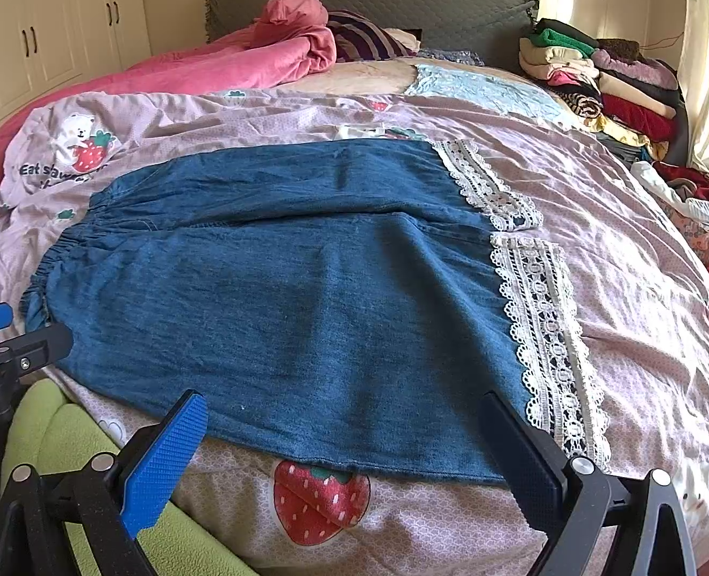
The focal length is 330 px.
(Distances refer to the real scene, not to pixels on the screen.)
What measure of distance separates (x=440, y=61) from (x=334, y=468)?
1803mm

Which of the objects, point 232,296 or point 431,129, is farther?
point 431,129

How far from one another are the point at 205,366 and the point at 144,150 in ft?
1.48

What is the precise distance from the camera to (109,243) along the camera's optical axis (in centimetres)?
26.3

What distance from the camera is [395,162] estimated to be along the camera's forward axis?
1.264ft

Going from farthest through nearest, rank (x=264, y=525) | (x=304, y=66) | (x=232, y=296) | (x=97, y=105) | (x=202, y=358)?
(x=304, y=66)
(x=97, y=105)
(x=232, y=296)
(x=202, y=358)
(x=264, y=525)

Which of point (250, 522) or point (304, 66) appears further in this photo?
point (304, 66)

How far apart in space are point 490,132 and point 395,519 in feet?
1.86

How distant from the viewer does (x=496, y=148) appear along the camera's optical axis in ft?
1.47

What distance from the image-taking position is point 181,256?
249 mm

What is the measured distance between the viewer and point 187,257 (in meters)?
0.25

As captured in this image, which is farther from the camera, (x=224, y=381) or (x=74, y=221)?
(x=74, y=221)

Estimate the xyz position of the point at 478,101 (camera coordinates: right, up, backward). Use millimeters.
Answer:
(337, 504, -745)

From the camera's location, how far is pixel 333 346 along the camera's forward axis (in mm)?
200

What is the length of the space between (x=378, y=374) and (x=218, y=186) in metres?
0.27

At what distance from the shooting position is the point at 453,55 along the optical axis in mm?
1468

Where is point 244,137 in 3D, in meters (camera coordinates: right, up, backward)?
(-0.159, 0.225, -0.435)

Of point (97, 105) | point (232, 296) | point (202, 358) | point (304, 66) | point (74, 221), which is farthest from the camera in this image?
point (304, 66)

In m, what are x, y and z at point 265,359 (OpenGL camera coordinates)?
(-0.054, -0.043, -0.193)

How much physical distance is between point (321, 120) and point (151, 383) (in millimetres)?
464

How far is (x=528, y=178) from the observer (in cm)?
37.5

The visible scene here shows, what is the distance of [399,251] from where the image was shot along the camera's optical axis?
0.25 meters

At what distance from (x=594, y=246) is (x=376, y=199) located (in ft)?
0.76
